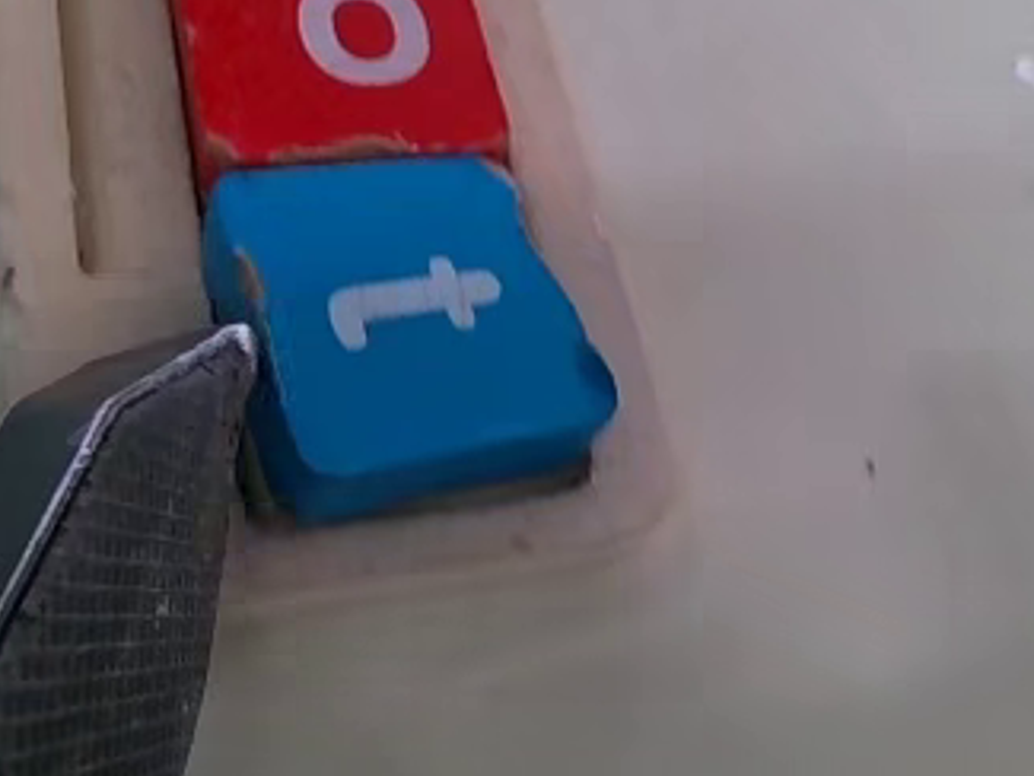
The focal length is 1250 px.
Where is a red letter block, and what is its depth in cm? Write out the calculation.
Location: (332, 46)
Edge pixels: (184, 60), (478, 28)
Apparent size = sqrt((478 - 184)**2 + (60 - 28)**2) = 296 px
True size ~ 3.0 cm
Distance = focal length * true size / apparent size = 1250 * 3.0 / 296 = 12.7 cm
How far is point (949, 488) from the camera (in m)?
0.125
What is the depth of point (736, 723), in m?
0.109
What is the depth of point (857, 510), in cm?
12.1
